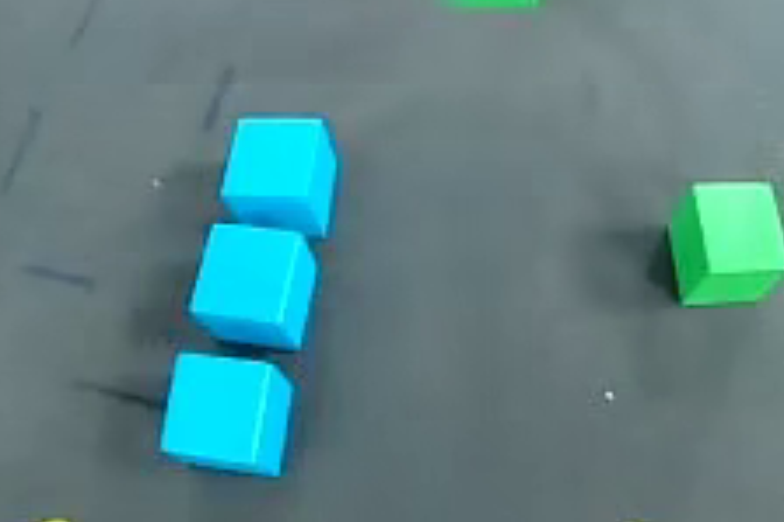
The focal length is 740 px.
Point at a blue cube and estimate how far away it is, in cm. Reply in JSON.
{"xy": [225, 425], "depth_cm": 20.5}
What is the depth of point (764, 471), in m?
0.202
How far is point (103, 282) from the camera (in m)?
0.263
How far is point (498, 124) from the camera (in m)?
0.264
